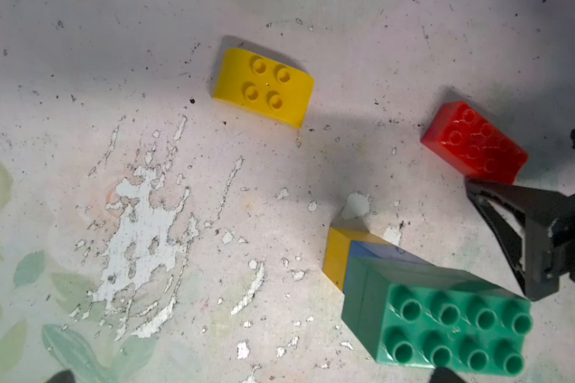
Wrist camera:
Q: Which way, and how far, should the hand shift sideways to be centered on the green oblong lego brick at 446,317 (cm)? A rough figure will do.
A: I'd say 8 cm to the right.
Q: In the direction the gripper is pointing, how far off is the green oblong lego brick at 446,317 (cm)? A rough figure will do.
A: I'd say 4 cm.
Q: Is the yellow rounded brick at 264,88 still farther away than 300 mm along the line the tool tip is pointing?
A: No
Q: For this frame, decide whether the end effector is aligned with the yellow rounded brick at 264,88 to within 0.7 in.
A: No
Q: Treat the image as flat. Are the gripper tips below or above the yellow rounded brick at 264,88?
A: The gripper tips appear below the yellow rounded brick at 264,88 in the image.
